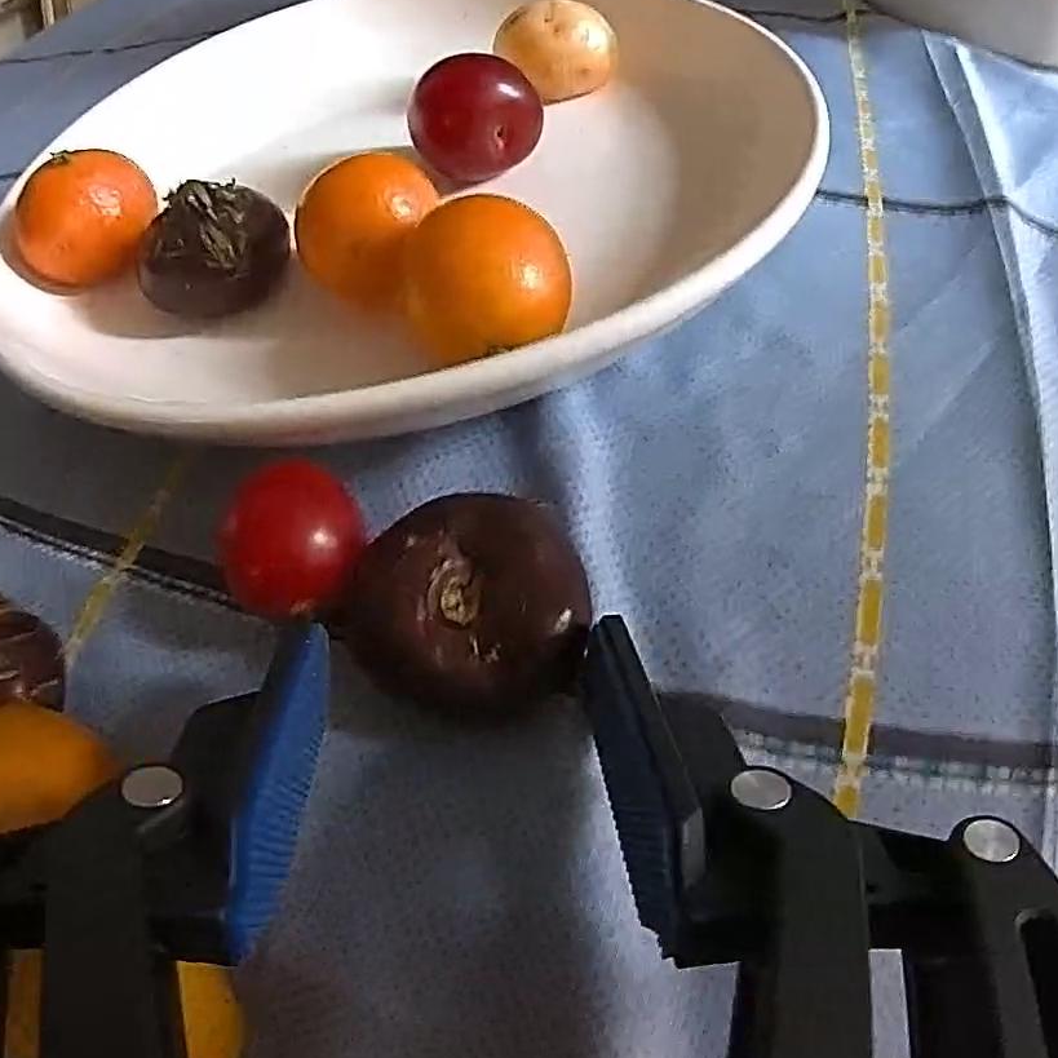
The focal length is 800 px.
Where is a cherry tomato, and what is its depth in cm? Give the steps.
Pixel: (291, 536)
Opposite edges: (250, 613), (326, 469)
Size in the image = √((326 − 250)² + (613 − 469)²) = 163 px
True size ≈ 3.0 cm
Distance from the camera = focal length × true size / size in the image = 800 × 3.0 / 163 = 14.7 cm
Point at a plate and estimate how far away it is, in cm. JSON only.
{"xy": [715, 282], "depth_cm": 14.2}
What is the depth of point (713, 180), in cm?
20.7
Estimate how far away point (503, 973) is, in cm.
10.1
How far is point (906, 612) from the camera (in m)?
0.128
